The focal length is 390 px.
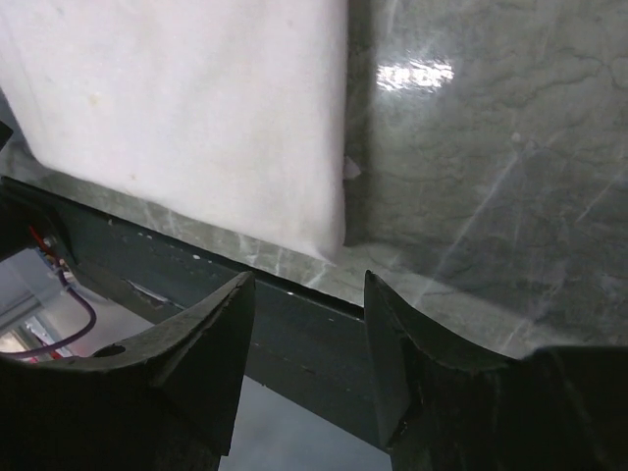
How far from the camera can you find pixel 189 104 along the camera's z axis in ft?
0.500

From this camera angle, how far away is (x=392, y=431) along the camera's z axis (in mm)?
89

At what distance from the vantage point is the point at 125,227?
0.971 feet

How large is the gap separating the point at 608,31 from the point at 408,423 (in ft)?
0.309

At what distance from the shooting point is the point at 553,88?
96 mm

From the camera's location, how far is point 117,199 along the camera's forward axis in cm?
28.2

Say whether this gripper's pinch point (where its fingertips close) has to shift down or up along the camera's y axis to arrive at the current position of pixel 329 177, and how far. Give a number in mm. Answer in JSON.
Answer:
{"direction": "up", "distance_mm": 38}

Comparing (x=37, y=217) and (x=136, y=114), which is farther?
(x=37, y=217)

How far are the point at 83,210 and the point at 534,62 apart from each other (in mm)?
348

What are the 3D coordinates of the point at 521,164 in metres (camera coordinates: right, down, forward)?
(0.057, -0.020, 0.110)

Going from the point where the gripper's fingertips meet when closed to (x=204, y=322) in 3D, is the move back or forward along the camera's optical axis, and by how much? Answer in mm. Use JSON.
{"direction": "back", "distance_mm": 55}

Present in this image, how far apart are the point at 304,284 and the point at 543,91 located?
140mm

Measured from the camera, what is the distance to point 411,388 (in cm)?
6.8

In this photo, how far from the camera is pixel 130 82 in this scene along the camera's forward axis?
170 mm

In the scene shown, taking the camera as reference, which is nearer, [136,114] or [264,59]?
[264,59]

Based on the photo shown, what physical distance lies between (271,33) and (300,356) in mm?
189

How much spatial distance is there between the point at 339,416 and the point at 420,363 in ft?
0.705

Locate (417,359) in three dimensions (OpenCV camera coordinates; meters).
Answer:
(0.017, 0.023, 0.069)

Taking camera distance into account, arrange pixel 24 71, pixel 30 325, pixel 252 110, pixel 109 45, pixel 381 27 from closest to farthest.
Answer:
1. pixel 381 27
2. pixel 252 110
3. pixel 109 45
4. pixel 24 71
5. pixel 30 325

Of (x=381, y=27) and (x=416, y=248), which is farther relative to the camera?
(x=416, y=248)

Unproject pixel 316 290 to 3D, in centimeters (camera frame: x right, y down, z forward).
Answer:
(-0.3, 3.0, 20.3)

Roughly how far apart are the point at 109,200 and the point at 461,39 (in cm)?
27.6

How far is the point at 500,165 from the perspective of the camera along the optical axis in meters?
0.113

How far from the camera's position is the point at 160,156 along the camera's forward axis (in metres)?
0.179

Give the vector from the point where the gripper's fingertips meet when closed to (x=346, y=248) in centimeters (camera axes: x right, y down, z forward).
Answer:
(1.6, -1.2, 2.2)

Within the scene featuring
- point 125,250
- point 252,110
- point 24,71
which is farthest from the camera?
point 125,250

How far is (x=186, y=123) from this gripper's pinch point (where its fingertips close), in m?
0.082
